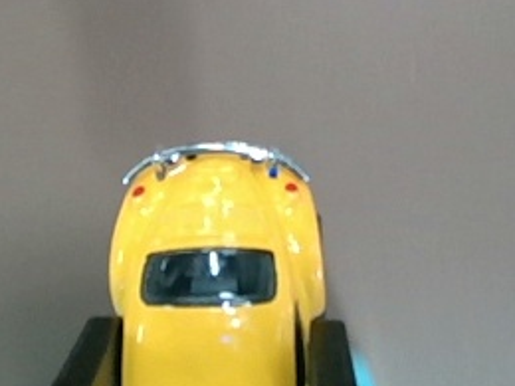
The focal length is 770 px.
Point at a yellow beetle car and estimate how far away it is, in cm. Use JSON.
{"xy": [218, 291], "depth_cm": 14.6}
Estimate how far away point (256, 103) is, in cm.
34.9
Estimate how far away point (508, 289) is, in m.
0.348
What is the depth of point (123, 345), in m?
0.148
